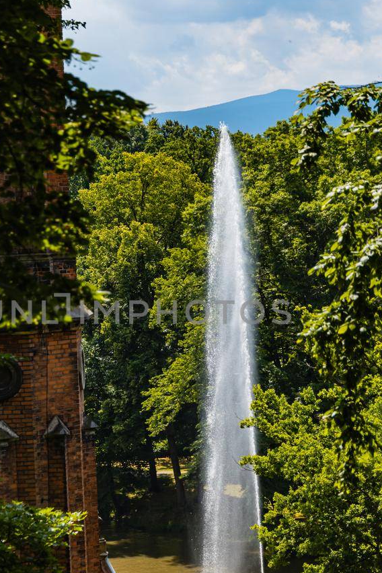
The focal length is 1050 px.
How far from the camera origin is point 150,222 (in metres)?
39.5

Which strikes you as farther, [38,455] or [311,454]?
[311,454]

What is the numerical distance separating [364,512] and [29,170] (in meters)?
14.2

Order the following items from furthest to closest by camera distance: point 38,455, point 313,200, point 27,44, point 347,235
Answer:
1. point 313,200
2. point 38,455
3. point 347,235
4. point 27,44

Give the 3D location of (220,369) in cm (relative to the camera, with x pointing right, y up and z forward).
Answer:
(91, -258, 3277)

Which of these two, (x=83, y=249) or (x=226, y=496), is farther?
(x=226, y=496)

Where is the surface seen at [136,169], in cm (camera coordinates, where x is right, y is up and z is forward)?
(-213, 458, 4140)

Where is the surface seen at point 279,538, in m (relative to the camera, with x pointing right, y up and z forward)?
(1.59, -4.53, 18.93)

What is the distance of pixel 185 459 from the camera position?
3833 centimetres

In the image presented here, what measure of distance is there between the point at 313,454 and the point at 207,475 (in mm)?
17780

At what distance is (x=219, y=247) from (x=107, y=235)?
706 cm

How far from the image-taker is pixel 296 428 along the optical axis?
65.1 ft

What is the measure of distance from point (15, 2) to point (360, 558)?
47.5 ft

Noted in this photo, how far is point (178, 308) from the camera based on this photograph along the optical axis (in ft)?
111

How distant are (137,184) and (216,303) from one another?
995 centimetres

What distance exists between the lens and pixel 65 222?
17.2ft

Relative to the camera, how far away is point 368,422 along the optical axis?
18385 millimetres

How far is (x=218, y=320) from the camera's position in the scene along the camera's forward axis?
3255 centimetres

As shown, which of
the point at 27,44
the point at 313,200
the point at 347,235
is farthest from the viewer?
the point at 313,200

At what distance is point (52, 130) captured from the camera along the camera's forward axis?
5.04 metres

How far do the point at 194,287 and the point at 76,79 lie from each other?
28.0 meters

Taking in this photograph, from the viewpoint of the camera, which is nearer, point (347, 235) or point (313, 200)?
point (347, 235)

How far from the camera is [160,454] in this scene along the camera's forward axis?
43.8 meters
